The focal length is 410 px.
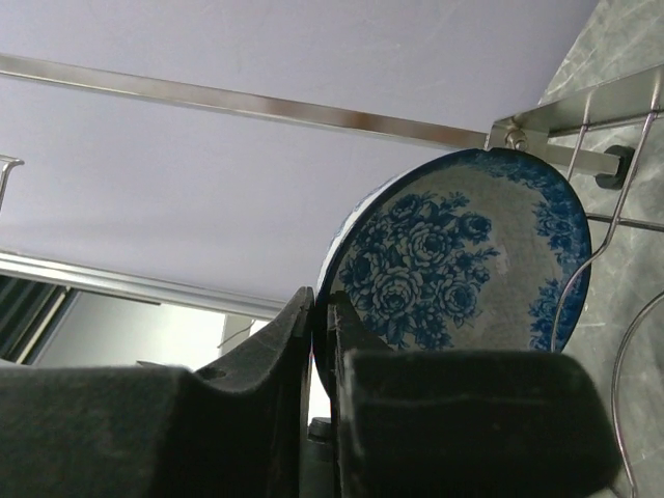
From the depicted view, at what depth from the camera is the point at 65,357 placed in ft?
9.300

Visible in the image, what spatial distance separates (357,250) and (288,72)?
0.281 m

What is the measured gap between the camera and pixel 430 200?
0.155 metres

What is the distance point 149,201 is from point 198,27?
293 mm

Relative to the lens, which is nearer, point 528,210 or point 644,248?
point 528,210

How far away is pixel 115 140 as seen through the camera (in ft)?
1.596

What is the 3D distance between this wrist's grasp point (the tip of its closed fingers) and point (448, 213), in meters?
0.055

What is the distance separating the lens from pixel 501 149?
0.147 metres

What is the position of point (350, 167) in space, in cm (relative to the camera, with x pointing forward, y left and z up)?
(47.0, -1.2, 9.0)

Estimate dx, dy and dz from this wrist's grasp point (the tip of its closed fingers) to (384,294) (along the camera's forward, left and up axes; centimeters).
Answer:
(1.3, -2.1, -0.2)

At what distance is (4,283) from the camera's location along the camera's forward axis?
273.8 centimetres

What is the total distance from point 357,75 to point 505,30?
0.127 metres

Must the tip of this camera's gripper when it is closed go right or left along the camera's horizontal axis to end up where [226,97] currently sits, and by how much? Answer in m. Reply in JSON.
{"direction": "left", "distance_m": 0.054}

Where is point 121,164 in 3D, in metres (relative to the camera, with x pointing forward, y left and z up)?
(0.519, 0.279, 0.105)

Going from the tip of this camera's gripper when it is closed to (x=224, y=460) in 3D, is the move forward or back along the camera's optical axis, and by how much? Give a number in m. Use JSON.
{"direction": "back", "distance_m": 0.096}

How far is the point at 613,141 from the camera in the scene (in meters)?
0.226

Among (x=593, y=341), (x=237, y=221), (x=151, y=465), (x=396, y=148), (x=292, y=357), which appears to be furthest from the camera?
(x=237, y=221)

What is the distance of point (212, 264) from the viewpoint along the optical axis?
27.06 inches

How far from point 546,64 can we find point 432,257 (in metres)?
0.260

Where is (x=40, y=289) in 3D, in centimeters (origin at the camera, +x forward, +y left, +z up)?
(303.0, 224.5, -33.0)

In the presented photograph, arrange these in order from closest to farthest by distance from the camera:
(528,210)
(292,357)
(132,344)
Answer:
1. (292,357)
2. (528,210)
3. (132,344)

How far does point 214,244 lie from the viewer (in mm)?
639

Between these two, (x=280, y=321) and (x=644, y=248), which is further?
(x=644, y=248)

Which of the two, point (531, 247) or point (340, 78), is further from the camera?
point (340, 78)

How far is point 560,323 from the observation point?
0.558ft

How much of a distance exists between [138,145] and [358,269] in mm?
435

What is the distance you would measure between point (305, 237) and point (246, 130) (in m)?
0.192
